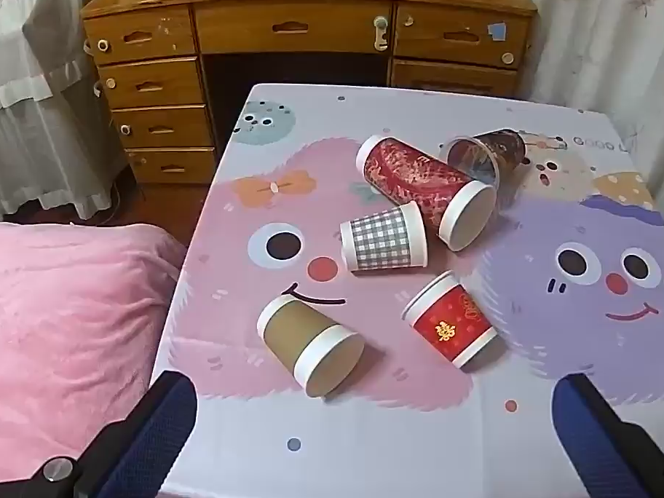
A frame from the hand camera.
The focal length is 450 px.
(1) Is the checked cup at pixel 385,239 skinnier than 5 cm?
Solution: No
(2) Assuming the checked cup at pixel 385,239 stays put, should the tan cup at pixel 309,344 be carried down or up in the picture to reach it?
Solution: Up
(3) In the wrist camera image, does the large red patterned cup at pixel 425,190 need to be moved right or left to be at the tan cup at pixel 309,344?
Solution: Left
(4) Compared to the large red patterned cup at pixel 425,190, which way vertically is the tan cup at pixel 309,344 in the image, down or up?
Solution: Down
